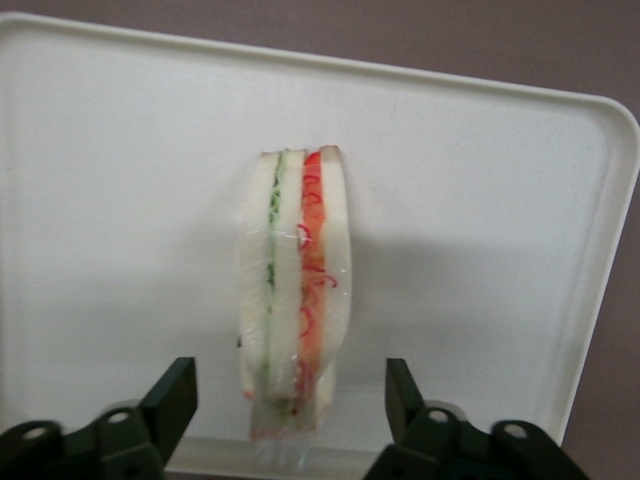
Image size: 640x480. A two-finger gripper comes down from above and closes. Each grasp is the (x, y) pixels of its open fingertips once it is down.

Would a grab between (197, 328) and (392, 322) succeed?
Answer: Yes

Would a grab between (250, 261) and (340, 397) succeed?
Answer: No

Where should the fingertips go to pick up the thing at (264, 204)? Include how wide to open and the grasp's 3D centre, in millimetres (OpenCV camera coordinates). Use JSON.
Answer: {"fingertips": [[199, 313], [389, 310]], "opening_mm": 84, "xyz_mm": [-12, 30, 171]}

